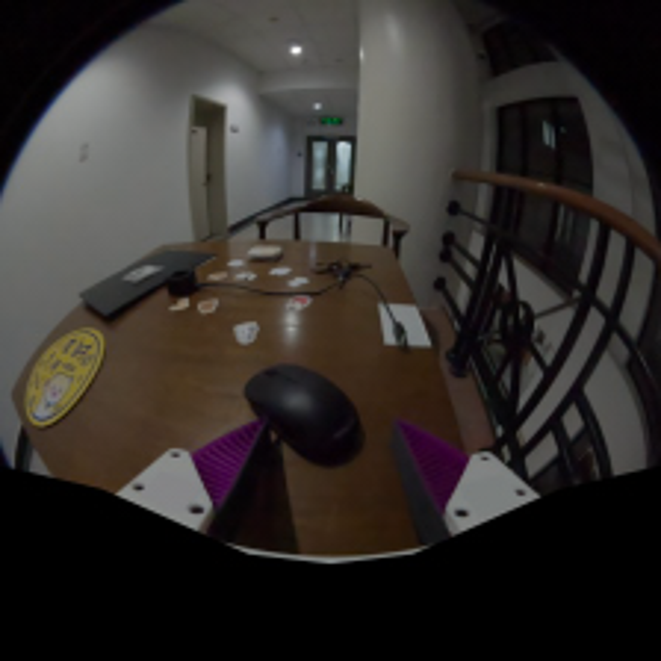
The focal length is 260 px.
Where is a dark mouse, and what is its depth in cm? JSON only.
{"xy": [305, 408], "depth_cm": 16.9}
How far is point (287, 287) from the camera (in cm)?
42.0
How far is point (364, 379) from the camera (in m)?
0.256
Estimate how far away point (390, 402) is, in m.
0.231
